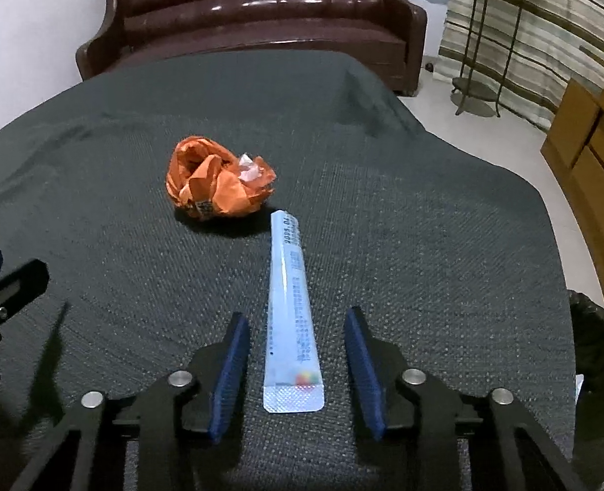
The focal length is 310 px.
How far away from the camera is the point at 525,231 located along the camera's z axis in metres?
0.150

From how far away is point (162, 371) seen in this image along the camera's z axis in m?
0.112

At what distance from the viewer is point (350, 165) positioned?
186 millimetres

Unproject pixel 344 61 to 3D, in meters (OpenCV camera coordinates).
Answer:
(0.059, -0.253, 0.363)

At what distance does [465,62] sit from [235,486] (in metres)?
2.093

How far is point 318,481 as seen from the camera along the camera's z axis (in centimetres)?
8.6

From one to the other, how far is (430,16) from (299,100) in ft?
6.566

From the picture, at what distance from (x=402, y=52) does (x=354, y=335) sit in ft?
5.350

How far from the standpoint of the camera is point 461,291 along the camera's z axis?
0.425 feet

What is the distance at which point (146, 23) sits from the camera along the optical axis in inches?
52.44

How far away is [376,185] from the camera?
0.571 ft

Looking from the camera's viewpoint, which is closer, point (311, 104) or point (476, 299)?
point (476, 299)

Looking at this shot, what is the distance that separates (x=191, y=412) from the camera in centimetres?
6.2

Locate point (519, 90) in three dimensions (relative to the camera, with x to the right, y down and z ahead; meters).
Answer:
(1.319, -0.933, 1.311)

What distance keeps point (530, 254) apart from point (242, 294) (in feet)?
0.523

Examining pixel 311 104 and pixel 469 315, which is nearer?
pixel 469 315

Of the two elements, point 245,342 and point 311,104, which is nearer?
point 245,342
